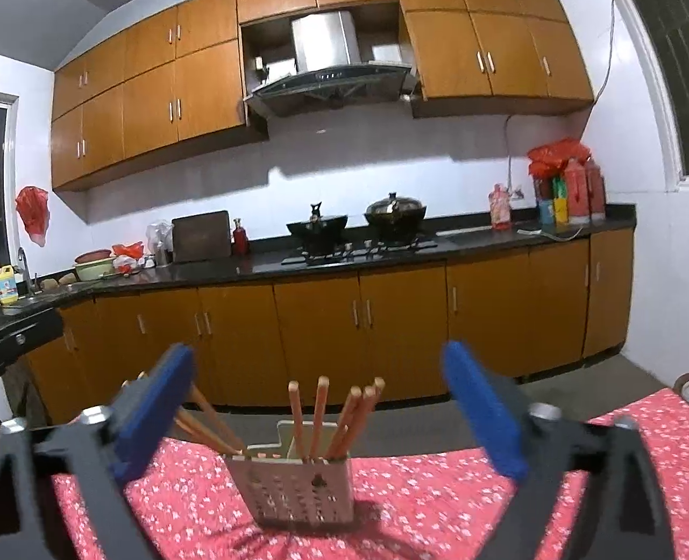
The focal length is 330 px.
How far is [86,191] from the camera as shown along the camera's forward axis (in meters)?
2.035

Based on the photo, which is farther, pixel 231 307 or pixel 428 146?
pixel 428 146

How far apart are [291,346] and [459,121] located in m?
1.610

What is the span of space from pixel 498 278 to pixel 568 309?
46.3 centimetres

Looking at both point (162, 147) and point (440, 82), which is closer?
point (440, 82)

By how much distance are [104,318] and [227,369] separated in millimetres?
849

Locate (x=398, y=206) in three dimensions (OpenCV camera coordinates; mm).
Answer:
(263, -354, 1571)

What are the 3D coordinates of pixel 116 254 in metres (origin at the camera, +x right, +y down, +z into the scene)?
(-1.619, -0.151, 1.962)

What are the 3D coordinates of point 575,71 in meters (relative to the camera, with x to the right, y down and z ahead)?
(1.404, -1.170, 1.306)

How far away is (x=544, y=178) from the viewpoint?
5.562 feet

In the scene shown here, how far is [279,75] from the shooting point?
177.1 cm

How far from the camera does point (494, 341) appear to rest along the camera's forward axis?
146.9 centimetres

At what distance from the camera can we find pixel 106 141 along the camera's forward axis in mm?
1566

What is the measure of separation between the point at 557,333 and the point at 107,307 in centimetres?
246.8

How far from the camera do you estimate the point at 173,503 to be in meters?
0.355

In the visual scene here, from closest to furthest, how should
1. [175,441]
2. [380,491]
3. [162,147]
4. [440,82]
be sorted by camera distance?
[380,491], [175,441], [440,82], [162,147]

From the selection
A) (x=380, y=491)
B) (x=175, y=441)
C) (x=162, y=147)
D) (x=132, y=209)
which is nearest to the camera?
(x=380, y=491)

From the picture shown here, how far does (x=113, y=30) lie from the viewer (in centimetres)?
141.8

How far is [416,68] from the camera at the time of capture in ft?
4.639

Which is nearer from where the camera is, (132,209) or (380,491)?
(380,491)

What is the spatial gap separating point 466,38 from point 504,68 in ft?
0.855

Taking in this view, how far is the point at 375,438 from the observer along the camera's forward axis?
1.382 m

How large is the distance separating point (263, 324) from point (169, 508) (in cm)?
118.2
